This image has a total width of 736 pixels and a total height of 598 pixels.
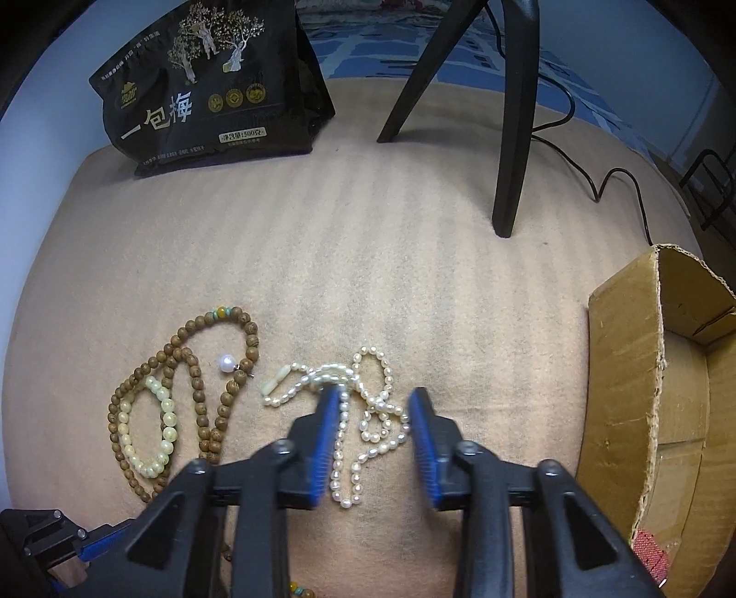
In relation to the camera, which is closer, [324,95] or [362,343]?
[362,343]

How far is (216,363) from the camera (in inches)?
5.13

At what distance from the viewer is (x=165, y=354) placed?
127mm

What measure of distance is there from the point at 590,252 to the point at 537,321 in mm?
78

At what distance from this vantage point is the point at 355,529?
9.9 centimetres

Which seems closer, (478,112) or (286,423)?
(286,423)

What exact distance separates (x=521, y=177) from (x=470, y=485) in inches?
6.11

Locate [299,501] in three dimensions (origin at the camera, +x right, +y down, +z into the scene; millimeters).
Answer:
(-19, 49, 63)

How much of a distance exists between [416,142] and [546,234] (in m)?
0.12

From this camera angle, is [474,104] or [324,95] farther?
[474,104]

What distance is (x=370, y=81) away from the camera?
0.763ft

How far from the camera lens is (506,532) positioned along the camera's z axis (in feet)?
0.14

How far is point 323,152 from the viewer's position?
18.5 cm

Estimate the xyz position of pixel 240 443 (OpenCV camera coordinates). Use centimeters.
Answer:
(-6.2, 5.9, 11.5)

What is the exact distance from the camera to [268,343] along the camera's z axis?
133 millimetres

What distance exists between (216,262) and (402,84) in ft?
0.86

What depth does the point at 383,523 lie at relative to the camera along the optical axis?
0.10 metres
